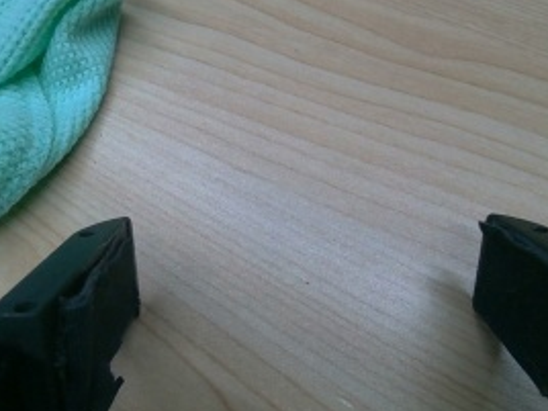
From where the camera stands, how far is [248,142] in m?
0.13

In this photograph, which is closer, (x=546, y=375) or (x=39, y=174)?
(x=546, y=375)

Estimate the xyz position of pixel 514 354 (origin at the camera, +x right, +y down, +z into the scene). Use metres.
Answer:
(0.043, 0.027, 0.079)

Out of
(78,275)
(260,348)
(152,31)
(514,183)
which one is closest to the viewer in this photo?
(78,275)

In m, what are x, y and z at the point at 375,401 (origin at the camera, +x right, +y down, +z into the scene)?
(0.022, 0.042, 0.095)

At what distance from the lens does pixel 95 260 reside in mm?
73

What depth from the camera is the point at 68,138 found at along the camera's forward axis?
0.398 ft

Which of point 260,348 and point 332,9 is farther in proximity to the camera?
point 332,9

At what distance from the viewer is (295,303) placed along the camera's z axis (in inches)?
4.13

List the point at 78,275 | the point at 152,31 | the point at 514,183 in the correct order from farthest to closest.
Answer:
the point at 152,31 → the point at 514,183 → the point at 78,275

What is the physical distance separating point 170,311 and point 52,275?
0.04 meters

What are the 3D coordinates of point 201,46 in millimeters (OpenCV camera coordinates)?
(-24, -52, 145)

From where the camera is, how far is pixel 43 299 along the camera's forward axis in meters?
0.06

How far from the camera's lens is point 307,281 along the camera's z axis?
0.354 ft

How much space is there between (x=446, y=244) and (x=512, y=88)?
0.06 m

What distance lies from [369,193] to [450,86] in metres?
0.05

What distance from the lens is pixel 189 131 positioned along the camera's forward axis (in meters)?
0.13

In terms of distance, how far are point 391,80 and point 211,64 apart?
5.7cm

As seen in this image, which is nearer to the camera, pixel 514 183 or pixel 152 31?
pixel 514 183

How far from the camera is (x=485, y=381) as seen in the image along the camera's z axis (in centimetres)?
9.7

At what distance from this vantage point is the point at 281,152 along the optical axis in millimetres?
126

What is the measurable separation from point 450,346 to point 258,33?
11.1 cm

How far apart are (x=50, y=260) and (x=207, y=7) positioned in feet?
0.38
